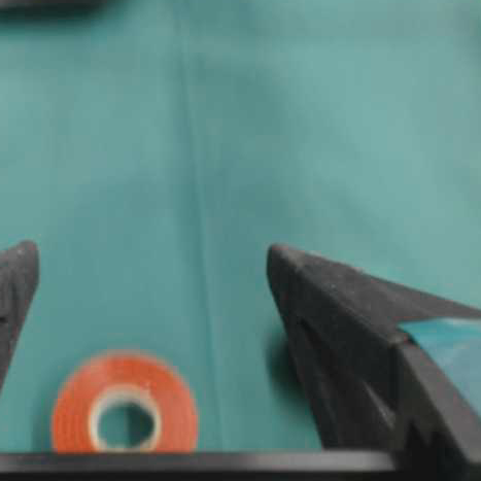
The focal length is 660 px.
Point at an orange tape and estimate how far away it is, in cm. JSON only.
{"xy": [118, 377], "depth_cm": 34.9}
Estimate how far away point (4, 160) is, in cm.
43.0
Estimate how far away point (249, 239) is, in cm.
40.7
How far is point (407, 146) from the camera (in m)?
0.440
